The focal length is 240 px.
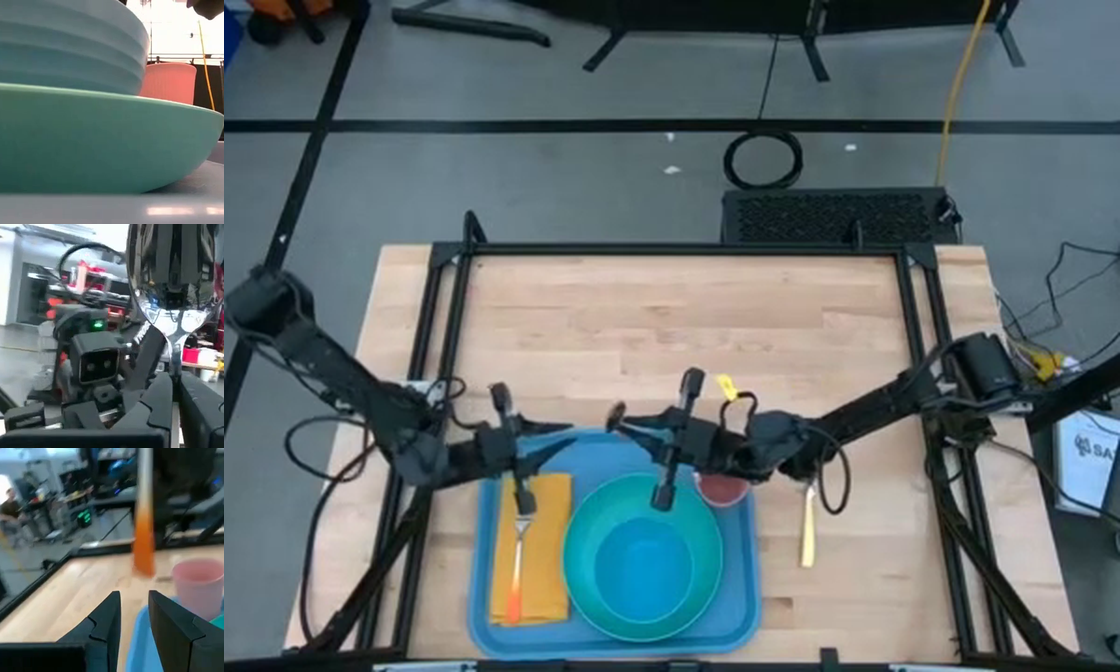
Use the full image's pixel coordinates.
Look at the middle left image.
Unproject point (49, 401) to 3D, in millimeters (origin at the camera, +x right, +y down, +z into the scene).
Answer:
(-613, 663, 2458)

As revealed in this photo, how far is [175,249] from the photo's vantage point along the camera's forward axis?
0.294 feet

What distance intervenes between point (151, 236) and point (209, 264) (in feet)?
0.083

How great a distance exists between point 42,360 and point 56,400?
44.4 cm

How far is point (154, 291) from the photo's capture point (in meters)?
0.097

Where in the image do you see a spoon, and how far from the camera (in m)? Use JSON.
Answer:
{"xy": [179, 253], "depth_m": 0.090}

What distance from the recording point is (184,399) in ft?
0.264

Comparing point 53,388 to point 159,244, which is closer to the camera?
point 159,244

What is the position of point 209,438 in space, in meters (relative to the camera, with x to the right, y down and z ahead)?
(0.025, 0.027, 0.056)

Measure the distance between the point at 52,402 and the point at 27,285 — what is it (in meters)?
3.335

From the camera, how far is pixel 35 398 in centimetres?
248.8

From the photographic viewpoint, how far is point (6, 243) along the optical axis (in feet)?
16.395

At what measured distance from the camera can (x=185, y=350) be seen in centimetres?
218.2

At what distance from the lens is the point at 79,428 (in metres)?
0.221

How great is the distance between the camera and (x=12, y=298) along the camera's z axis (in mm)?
5125

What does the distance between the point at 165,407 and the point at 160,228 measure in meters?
0.067

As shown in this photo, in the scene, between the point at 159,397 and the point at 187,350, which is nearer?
the point at 159,397

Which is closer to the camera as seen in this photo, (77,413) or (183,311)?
(183,311)
